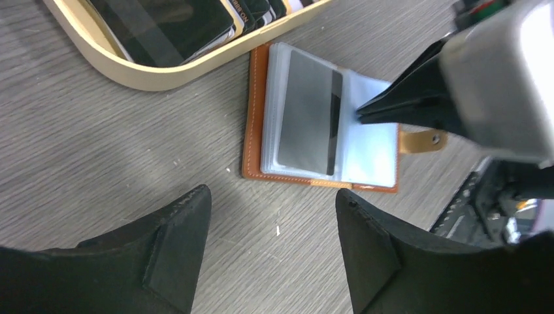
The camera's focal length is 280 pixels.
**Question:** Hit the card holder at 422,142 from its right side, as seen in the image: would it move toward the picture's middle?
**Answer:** yes

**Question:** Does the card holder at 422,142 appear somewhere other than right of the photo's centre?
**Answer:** no

